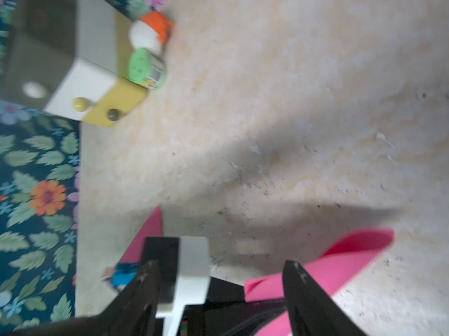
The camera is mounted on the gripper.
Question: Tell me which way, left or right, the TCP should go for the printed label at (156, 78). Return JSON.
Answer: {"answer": "left"}

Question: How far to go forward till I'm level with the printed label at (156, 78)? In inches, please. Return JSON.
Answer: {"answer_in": 15.1}

